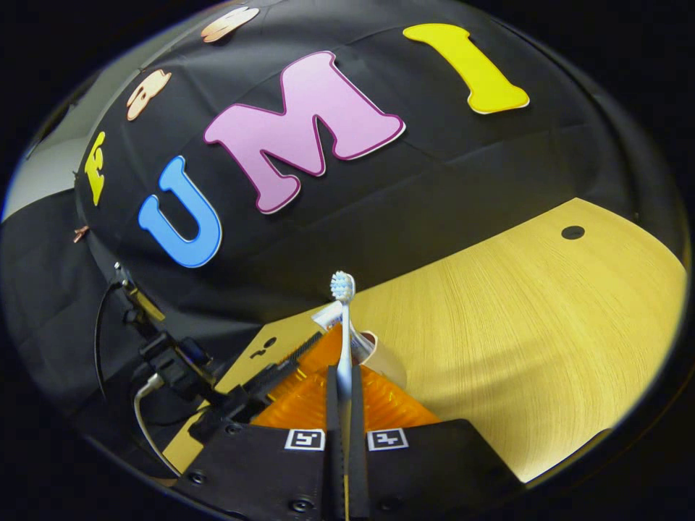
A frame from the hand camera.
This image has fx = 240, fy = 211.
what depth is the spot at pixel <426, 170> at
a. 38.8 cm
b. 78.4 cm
a
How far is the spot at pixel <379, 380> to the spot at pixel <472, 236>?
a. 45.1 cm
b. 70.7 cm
a
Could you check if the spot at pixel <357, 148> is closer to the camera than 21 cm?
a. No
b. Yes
a
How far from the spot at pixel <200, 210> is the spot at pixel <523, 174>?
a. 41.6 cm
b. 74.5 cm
b
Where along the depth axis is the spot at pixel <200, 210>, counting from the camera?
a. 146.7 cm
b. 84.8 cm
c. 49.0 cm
c
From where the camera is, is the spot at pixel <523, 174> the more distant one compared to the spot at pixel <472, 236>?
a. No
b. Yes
a
